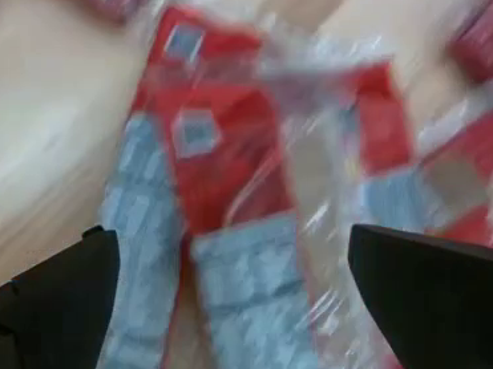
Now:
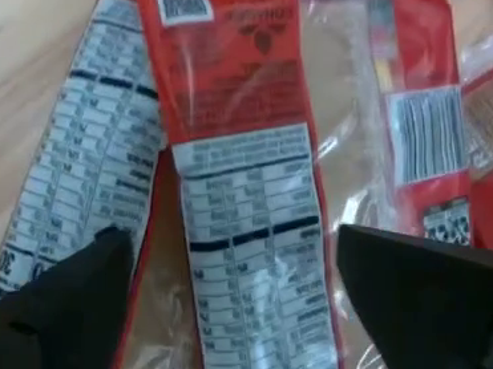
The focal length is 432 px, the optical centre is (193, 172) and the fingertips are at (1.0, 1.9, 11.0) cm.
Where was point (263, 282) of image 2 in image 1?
[262, 335]
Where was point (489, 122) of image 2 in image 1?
[446, 187]
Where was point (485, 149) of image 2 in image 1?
[444, 209]
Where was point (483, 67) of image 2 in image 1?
[438, 141]
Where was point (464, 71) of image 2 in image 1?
[422, 147]
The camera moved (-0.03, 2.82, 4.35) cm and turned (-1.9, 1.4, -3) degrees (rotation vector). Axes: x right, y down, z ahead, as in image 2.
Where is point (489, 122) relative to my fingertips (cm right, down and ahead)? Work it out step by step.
In image 1: (446, 187)
Lens distortion: small
With the camera's turn undone = (446, 187) rotated by (1.9, -1.4, 3) degrees = (431, 185)
Parallax in y = 185 − 122 = 63 px
Pixels from centre = 185 − 172 = 13 px
Depth = (focal length × move down − pixels from centre × move ahead) / parallax = (432 × 2.82 − 13 × 4.35) / 63 = (1218.24 − 56.55) / 63 = 1161.69 / 63 = 18.4 cm
Right of the camera ≈ 12.8 cm
Down from the camera ≈ -2.1 cm
From the fingertips = (right, down, depth) − fingertips = (12.8, -2.1, 18.4) − (1.0, 1.9, 11.0) = (11.8, -4.0, 7.4) cm
If I closed now, would that point be between the fingertips? no
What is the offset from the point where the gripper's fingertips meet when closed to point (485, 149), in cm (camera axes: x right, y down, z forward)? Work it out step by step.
In image 1: (444, 209)
Lens distortion: small
With the camera's turn undone = (444, 209) rotated by (1.9, -1.4, 3) degrees = (428, 207)
Parallax in y = 207 − 149 = 58 px
Pixels from centre = 207 − 172 = 35 px
Depth = (focal length × move down − pixels from centre × move ahead) / parallax = (432 × 2.82 − 35 × 4.35) / 58 = (1218.24 − 152.25) / 58 = 1065.99 / 58 = 18.4 cm
Right of the camera ≈ 12.6 cm
Down from the camera ≈ -1.0 cm
From the fingertips = (right, down, depth) − fingertips = (12.6, -1.0, 18.4) − (1.0, 1.9, 11.0) = (11.6, -2.9, 7.4) cm
If I closed now, would that point be between the fingertips? no
